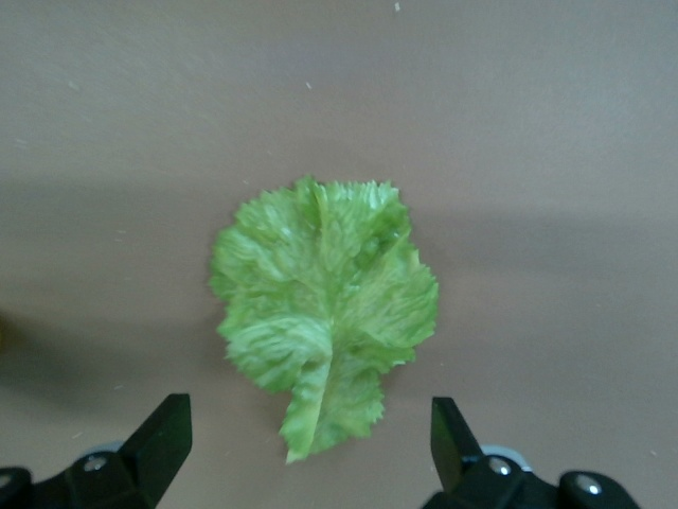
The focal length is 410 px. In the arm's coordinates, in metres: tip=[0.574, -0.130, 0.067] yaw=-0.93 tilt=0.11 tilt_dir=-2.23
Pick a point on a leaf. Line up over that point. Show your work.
Leaf: pixel (323, 308)
Spot straight below the gripper: (316, 348)
Error right in the picture: about 0.004 m
Error up in the picture: about 0.018 m
Picture right, in the arm's axes = (cos(yaw), sin(yaw)) = (cos(-0.93), sin(-0.93)) = (0.598, -0.802)
Picture up, in the arm's axes = (-sin(yaw), cos(yaw)) = (0.802, 0.598)
Move = error right * picture right + error up * picture up = 0.004 * (0.598, -0.802) + 0.018 * (0.802, 0.598) = (0.017, 0.008) m
New position = tip + move = (0.574, -0.130) + (0.017, 0.008) = (0.591, -0.122) m
Distance to move = sqrt(0.017^2 + 0.008^2) = 0.019 m
Lined up already (within 0.02 m)? 0.019 < 0.02, so yes
